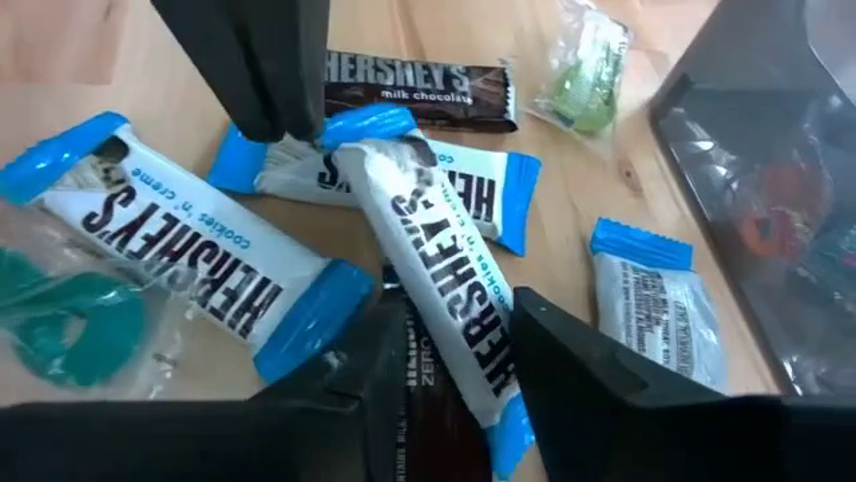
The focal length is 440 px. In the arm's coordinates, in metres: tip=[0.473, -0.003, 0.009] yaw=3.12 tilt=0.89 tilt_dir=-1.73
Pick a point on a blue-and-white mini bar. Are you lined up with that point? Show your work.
Blue-and-white mini bar: pixel (448, 315)
Spot straight below the gripper: (467, 311)
Offset right in the picture ≈ -0.007 m
Offset up in the picture ≈ -0.004 m
Picture right, in the arm's axes = (cos(yaw), sin(yaw)) = (cos(3.12), sin(3.12)) = (-1.000, 0.022)
Picture up, in the arm's axes = (-sin(yaw), cos(yaw)) = (-0.022, -1.000)
Move = offset right × picture right + offset up × picture up = -0.007 × (-1.000, 0.022) + (-0.004) × (-0.022, -1.000) = (0.007, 0.004) m
Target = tip + move = (0.473, -0.003) + (0.007, 0.004) = (0.480, 0.001) m
Length of the move = √(0.007² + 0.004²) = 0.008 m
Lined up (within 0.02 m)? 0.008 < 0.02, so yes
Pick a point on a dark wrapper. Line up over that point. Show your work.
Dark wrapper: pixel (417, 368)
Spot straight below the gripper: (467, 311)
Offset right in the picture ≈ -0.012 m
Offset up in the picture ≈ -0.014 m
Picture right, in the arm's axes = (cos(yaw), sin(yaw)) = (cos(3.12), sin(3.12)) = (-1.000, 0.022)
Picture up, in the arm's axes = (-sin(yaw), cos(yaw)) = (-0.022, -1.000)
Move = offset right × picture right + offset up × picture up = -0.012 × (-1.000, 0.022) + (-0.014) × (-0.022, -1.000) = (0.012, 0.014) m
Target = tip + move = (0.473, -0.003) + (0.012, 0.014) = (0.485, 0.011) m
Length of the move = √(0.012² + 0.014²) = 0.018 m
Lined up before moving (within 0.02 m)? 0.018 < 0.02, so yes
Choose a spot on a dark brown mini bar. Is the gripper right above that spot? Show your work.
Dark brown mini bar: pixel (417, 90)
Spot straight below the gripper: (467, 311)
Offset right in the picture ≈ -0.014 m
Offset up in the picture ≈ 0.075 m
Picture right, in the arm's axes = (cos(yaw), sin(yaw)) = (cos(3.12), sin(3.12)) = (-1.000, 0.022)
Picture up, in the arm's axes = (-sin(yaw), cos(yaw)) = (-0.022, -1.000)
Move = offset right × picture right + offset up × picture up = -0.014 × (-1.000, 0.022) + 0.075 × (-0.022, -1.000) = (0.012, -0.075) m
Target = tip + move = (0.473, -0.003) + (0.012, -0.075) = (0.485, -0.078) m
Length of the move = √(0.012² + (-0.075)²) = 0.076 m
Lined up (within 0.02 m)? 0.076 ≥ 0.02, so no
